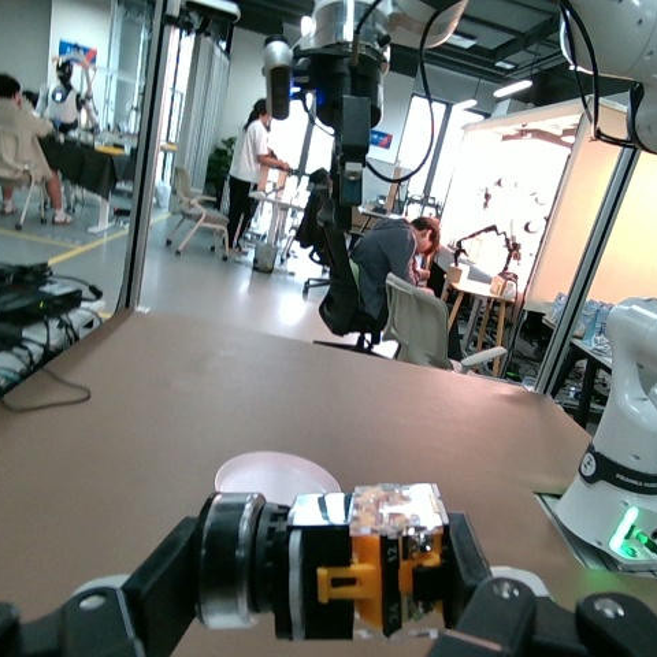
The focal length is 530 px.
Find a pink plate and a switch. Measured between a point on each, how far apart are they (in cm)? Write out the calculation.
Pink plate: at (277, 477), depth ~ 81.5 cm
Switch: at (362, 561), depth ~ 13.2 cm
Offset across the image ~ 20.5 cm
Depth offset = 81.5 - 13.2 = 68.3 cm
Distance = sqrt(offset across the image**2 + depth offset**2) = sqrt(20.5**2 + 68.3**2) = 71.3 cm
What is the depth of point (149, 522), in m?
0.673
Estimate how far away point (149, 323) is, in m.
1.349
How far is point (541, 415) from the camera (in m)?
1.419
